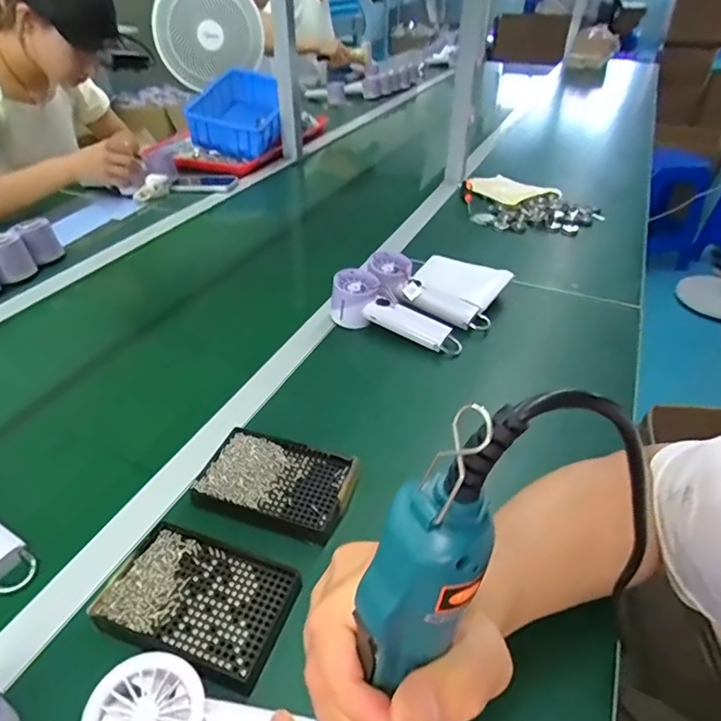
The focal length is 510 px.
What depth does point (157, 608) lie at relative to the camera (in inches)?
15.72

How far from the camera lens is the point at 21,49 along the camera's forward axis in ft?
3.53

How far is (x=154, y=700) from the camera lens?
0.30 metres

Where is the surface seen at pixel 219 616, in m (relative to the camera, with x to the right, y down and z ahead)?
(-0.110, 0.199, 0.399)

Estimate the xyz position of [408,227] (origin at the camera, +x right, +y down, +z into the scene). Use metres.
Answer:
(0.145, -0.404, 1.555)

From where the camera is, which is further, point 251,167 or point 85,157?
point 251,167

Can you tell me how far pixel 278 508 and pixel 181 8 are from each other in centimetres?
181.6

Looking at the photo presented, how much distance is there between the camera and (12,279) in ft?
2.75

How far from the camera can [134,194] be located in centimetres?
114.1

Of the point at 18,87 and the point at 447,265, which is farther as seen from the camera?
the point at 18,87

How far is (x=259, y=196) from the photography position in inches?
58.02

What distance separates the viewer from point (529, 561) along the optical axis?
31.7cm

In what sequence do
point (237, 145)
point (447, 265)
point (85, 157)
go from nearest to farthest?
1. point (447, 265)
2. point (85, 157)
3. point (237, 145)

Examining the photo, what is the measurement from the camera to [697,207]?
2.17 m

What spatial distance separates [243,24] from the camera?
5.712 ft

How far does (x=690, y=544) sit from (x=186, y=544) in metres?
0.39

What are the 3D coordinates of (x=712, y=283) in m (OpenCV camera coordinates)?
(1.614, -0.355, 2.352)

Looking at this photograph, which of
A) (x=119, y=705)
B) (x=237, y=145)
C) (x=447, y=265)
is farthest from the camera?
(x=237, y=145)

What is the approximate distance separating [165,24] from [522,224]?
1.47 metres

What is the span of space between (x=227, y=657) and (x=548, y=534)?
24.6 cm

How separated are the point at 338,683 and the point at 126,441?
1.45m

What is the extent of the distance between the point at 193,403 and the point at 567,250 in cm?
121.5

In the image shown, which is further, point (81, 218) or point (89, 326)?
point (89, 326)
